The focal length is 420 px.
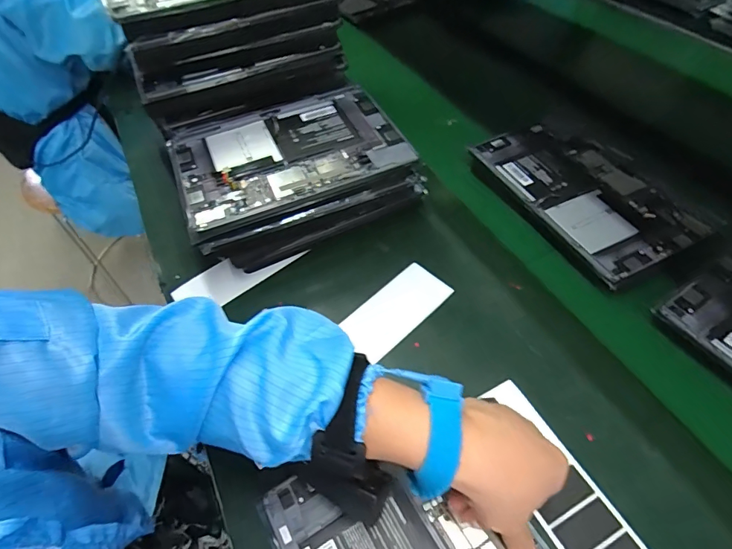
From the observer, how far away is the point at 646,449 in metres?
0.389

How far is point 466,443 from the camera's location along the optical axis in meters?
0.271

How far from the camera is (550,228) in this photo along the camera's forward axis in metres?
0.514

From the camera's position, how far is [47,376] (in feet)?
0.745

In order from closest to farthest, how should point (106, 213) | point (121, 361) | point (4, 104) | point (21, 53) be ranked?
point (121, 361)
point (21, 53)
point (4, 104)
point (106, 213)

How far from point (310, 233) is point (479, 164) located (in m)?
0.259

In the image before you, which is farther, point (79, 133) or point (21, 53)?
point (79, 133)

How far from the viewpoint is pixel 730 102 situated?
0.836 metres

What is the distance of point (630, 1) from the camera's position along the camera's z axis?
36.25 inches

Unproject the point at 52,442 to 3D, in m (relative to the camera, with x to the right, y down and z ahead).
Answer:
(-0.180, 0.096, 0.233)

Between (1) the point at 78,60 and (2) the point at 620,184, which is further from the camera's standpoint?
(1) the point at 78,60

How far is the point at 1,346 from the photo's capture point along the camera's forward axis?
21.4cm

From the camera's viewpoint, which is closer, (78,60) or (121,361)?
(121,361)

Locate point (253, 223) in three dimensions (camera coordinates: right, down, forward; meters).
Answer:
(-0.119, -0.054, 0.429)

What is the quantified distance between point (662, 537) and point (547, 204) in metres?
0.337

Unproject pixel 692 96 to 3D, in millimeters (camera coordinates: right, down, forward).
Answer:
(621, -345, 850)

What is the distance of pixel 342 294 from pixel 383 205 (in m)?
0.120

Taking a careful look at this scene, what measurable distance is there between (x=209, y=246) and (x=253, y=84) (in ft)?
0.750

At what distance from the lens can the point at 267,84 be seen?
20.48 inches

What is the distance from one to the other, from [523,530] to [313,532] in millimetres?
152

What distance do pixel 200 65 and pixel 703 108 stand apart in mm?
932

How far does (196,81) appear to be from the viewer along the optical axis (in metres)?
0.474

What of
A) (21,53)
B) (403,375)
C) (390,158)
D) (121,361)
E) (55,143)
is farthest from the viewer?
(55,143)
